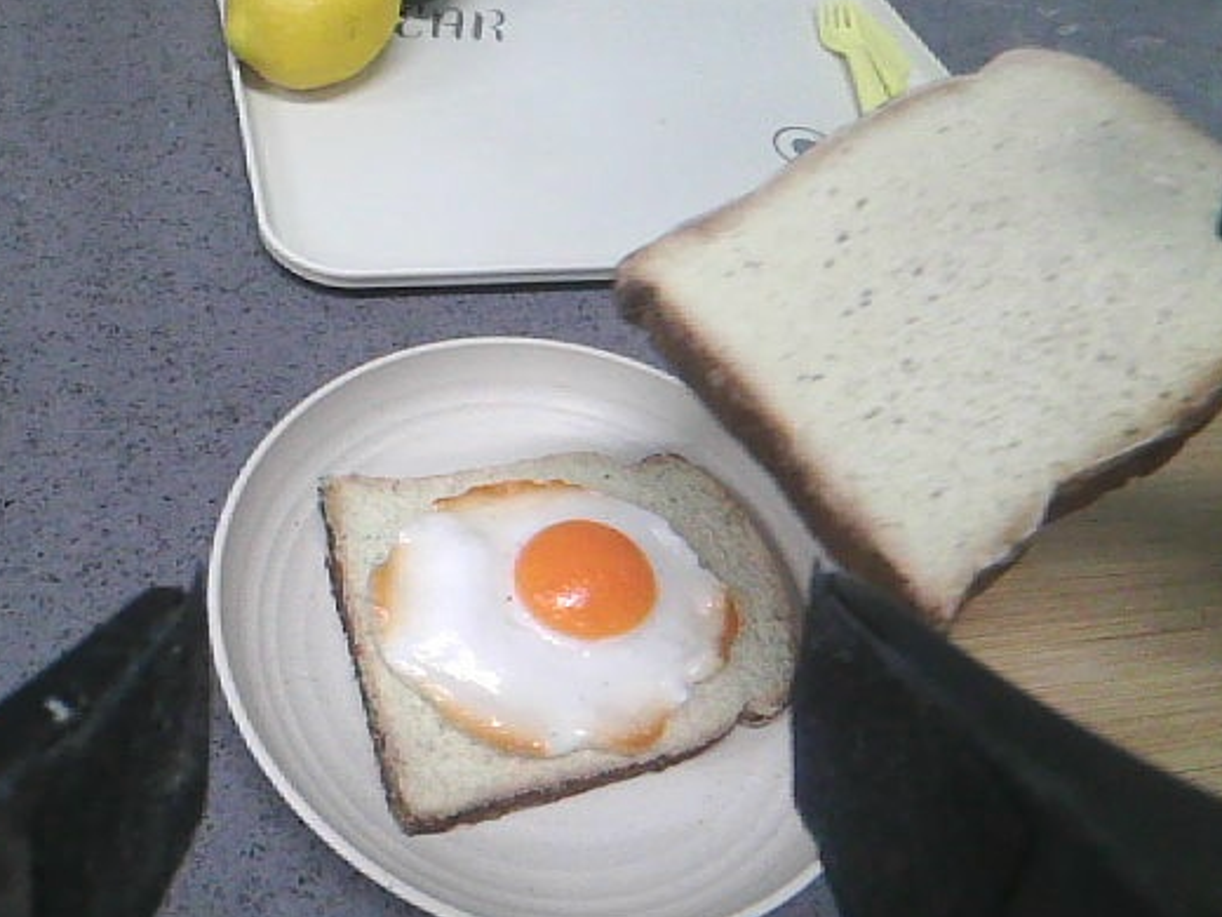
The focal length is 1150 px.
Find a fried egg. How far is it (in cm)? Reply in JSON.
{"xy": [546, 607], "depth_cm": 32.5}
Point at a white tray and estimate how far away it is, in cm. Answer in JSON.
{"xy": [586, 95], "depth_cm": 55.7}
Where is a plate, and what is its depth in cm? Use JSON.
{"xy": [666, 859], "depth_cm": 30.8}
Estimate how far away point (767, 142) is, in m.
0.56
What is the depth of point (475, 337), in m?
0.43
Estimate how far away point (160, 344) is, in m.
0.40
